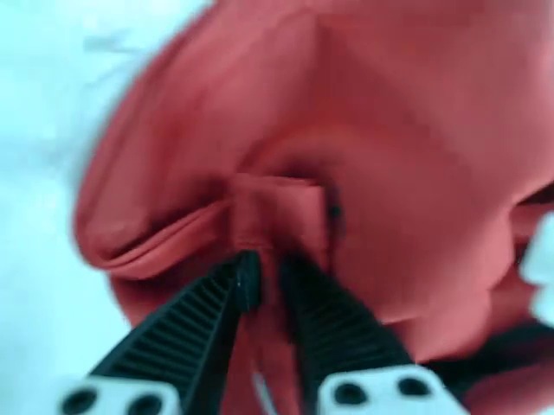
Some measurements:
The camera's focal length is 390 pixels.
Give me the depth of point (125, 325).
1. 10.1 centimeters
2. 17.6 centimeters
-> 2
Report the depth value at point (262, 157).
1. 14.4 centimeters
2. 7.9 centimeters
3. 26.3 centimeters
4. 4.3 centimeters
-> 1
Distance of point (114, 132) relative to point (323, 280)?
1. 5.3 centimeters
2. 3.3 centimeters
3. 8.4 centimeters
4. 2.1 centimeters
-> 3
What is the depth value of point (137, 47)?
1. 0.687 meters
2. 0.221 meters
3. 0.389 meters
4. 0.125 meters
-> 4
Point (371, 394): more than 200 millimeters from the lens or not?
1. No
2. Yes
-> 1
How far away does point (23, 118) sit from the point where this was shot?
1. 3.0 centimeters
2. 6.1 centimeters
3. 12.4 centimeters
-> 3
